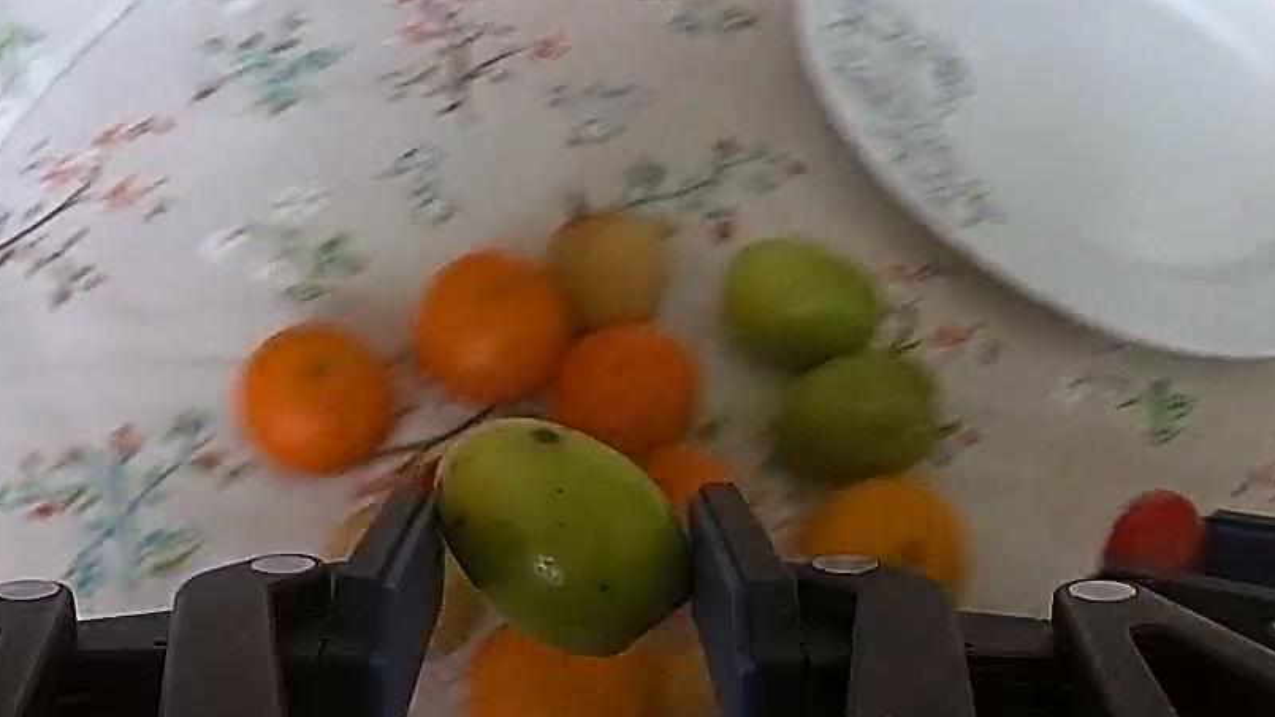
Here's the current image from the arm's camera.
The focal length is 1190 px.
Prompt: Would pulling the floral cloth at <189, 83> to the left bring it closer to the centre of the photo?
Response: no

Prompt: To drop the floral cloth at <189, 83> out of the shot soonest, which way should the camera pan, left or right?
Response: right

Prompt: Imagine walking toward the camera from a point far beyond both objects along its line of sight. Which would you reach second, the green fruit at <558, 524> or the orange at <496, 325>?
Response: the green fruit

